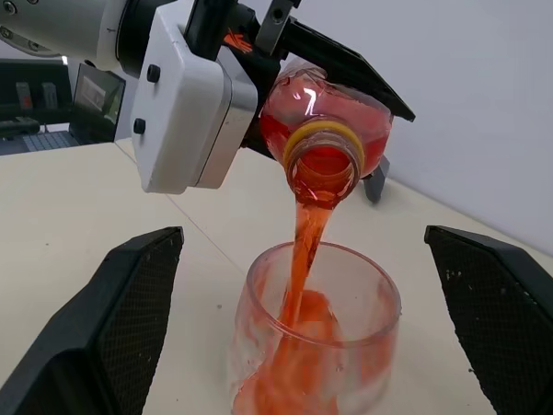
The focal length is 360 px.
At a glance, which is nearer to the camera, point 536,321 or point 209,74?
point 536,321

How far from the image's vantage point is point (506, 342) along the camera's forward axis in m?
0.070

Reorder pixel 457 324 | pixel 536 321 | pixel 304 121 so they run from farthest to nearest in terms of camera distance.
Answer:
1. pixel 304 121
2. pixel 457 324
3. pixel 536 321

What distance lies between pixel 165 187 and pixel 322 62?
3.50 inches

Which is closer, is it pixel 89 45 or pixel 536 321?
pixel 536 321

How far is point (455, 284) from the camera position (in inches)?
3.46

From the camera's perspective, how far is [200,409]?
263 mm

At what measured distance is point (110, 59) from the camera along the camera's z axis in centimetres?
16.8

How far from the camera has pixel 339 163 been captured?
0.142m

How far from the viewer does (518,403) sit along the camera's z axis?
0.067m

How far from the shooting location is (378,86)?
0.542ft

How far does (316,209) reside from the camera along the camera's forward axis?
0.499ft

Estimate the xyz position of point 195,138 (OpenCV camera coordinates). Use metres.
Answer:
(-0.025, -0.021, 0.111)

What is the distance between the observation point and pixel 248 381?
9.25 inches

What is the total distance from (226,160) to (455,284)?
0.254 feet

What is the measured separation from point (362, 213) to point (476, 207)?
197mm

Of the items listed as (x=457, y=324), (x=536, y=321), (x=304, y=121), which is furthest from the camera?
(x=304, y=121)

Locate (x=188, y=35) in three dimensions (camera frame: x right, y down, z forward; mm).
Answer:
(-27, -53, 110)

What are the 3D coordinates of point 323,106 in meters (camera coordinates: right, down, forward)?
(0.019, -0.042, 0.150)

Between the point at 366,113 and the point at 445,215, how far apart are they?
506mm

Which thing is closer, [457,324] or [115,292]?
[115,292]

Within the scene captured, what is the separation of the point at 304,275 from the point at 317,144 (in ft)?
0.244

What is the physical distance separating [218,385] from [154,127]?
0.236 metres
